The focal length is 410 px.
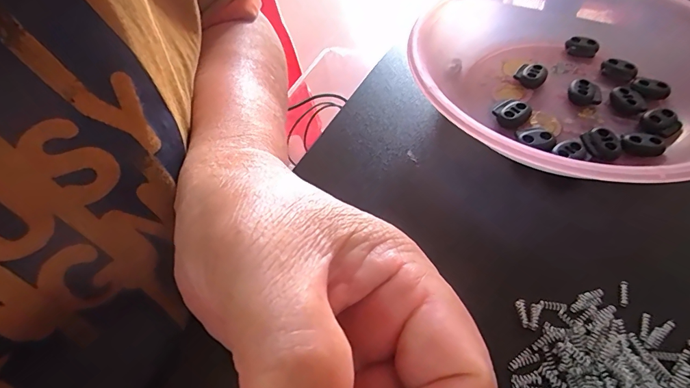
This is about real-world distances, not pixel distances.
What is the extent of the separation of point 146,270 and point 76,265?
0.02 metres

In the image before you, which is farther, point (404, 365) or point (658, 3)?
point (658, 3)

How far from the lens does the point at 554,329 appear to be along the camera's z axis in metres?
0.16

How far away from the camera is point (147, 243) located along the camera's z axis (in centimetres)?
15.5

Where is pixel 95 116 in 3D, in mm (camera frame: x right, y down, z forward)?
(-82, -25, 144)

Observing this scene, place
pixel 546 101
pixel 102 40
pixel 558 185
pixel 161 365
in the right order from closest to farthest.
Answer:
pixel 102 40
pixel 161 365
pixel 558 185
pixel 546 101

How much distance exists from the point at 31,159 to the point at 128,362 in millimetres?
81

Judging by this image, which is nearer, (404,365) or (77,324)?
(404,365)

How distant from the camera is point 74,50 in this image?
0.14 m

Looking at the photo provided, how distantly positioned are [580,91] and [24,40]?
10.50 inches

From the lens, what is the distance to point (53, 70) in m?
0.14

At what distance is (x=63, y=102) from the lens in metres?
0.14

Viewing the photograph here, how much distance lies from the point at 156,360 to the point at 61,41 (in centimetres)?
11.9

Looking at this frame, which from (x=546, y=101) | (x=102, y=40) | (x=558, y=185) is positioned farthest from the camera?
(x=546, y=101)

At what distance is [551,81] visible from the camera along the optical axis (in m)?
0.26

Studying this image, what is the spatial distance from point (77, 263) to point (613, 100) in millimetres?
283

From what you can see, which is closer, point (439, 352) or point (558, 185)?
point (439, 352)

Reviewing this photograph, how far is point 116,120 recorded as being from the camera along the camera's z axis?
148 mm

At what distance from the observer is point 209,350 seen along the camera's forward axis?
175 mm

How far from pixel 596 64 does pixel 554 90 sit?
45mm

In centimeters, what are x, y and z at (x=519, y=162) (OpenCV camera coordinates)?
(9.5, -1.7, 21.5)

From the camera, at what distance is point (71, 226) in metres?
0.14

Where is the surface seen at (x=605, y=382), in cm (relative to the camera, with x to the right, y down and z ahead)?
(9.6, 6.9, 14.3)
